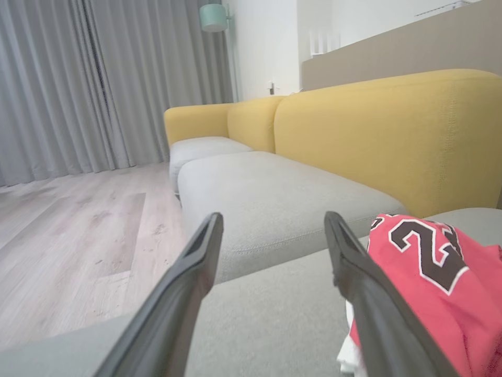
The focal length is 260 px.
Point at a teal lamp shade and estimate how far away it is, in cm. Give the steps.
Pixel: (214, 17)
Opposite edges: (200, 18), (227, 16)
Apparent size = √((227 - 200)² + (18 - 16)²) = 27 px
Physical size ≈ 28.9 cm
Distance = focal length · physical size / apparent size = 260 · 28.9 / 27 = 278.3 cm
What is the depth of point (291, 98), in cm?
142.4
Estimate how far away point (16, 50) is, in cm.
246.4
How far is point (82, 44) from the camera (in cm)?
266.6
